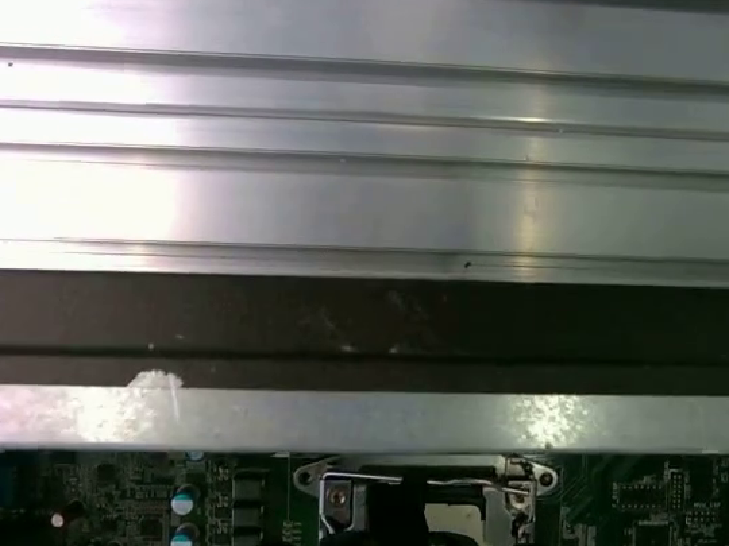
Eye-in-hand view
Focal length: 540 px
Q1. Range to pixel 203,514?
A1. I'd estimate 198 millimetres.

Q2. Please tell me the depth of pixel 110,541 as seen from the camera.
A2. Around 196 millimetres.

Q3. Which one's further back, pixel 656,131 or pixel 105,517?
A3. I think pixel 656,131.

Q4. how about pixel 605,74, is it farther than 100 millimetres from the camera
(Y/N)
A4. Y

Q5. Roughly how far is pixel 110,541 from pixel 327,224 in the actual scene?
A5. About 151 millimetres, straight-line.

